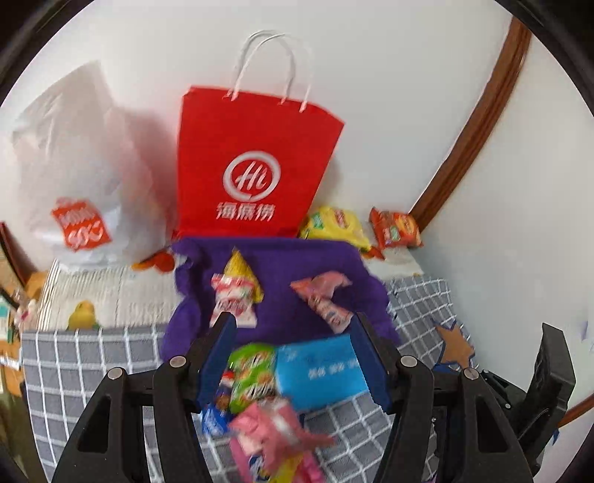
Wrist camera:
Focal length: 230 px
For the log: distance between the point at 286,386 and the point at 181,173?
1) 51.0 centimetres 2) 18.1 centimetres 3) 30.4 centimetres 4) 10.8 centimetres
3
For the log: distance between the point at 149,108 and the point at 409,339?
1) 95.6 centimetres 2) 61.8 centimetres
2
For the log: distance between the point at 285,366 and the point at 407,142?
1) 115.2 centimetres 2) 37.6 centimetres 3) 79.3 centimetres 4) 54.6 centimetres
4
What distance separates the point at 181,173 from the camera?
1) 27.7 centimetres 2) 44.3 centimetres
1
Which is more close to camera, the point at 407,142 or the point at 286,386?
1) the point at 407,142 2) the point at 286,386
2
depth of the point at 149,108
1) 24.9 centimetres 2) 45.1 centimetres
1
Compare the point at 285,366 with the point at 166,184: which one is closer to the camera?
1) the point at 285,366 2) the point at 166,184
1
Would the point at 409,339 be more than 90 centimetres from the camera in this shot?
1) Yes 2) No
2
